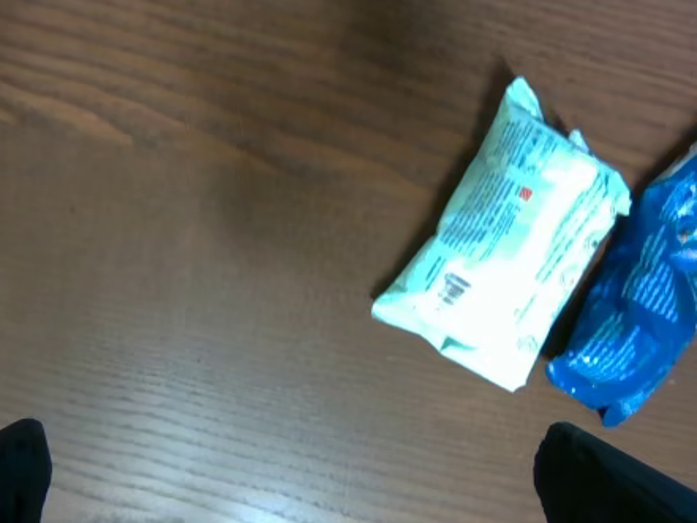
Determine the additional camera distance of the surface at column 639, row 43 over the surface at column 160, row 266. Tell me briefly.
Around 42 mm deeper.

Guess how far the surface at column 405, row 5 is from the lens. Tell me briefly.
Approximately 273 mm.

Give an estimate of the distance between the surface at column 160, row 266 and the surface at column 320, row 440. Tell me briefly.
Roughly 120 mm.

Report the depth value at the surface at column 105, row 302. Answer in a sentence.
I'd say 246 mm.

